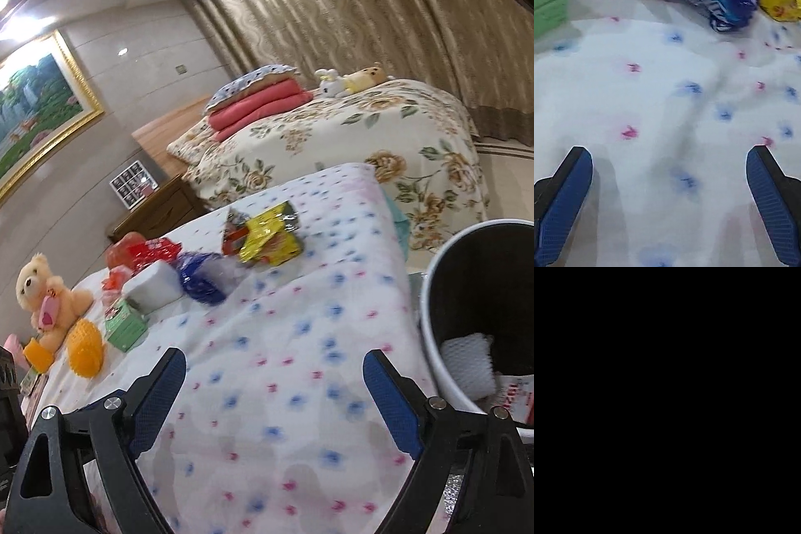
How far does the flowered white bedsheet at pixel (633, 124) lie from the point of view of this shot? A rough figure will do.
Answer:
Approx. 14 cm.
Compute the depth of the spot at pixel (554, 209) in camera coordinates. A rough figure will do.
Answer:
Approx. 8 cm.
How far from the camera would you say the spot at pixel (627, 244) is? A rough figure will do.
Answer:
Approx. 11 cm.
Which is at a greater distance from the camera, the spot at pixel (535, 228) or the spot at pixel (534, 60)?
Answer:
The spot at pixel (534, 60).
